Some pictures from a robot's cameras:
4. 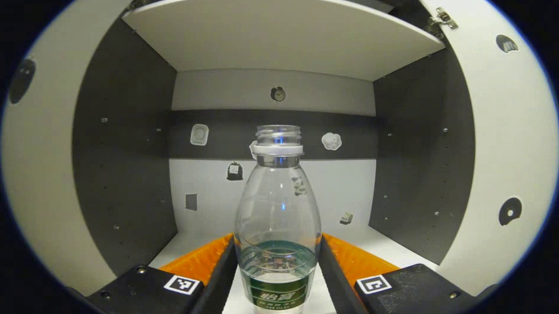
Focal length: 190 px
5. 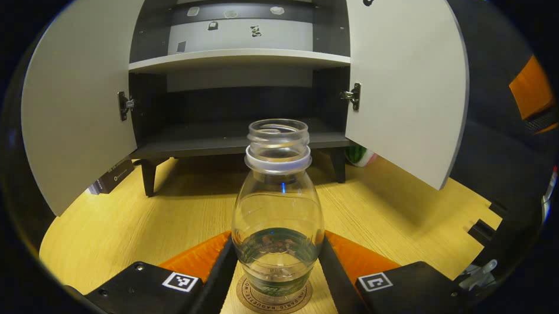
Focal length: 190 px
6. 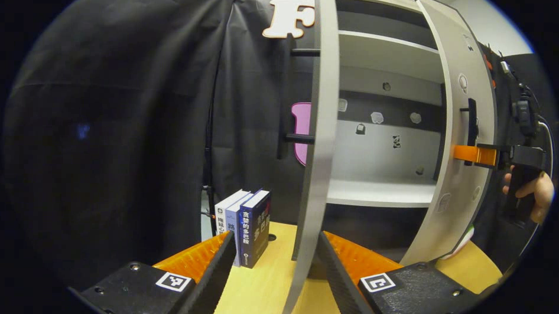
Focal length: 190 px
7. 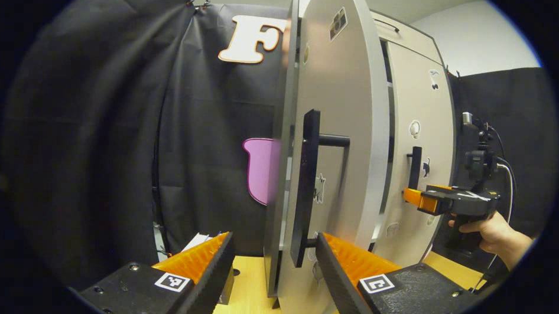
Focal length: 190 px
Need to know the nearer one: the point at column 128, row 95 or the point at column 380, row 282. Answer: point at column 380, row 282
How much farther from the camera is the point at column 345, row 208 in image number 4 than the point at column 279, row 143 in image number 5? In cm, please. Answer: 33.6
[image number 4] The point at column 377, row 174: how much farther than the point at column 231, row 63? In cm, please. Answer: 7.8
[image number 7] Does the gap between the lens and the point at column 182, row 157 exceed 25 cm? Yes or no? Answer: yes
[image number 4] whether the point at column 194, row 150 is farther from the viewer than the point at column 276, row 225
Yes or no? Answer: yes
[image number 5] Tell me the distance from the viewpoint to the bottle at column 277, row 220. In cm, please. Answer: 10.2
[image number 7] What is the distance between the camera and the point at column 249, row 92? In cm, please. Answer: 62.7
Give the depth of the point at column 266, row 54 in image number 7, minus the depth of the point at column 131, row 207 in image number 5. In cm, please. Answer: 31.9
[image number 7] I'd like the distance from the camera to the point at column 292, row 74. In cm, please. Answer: 34.8
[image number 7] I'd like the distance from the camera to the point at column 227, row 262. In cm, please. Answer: 11.1
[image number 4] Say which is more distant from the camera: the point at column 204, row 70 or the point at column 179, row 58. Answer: point at column 204, row 70
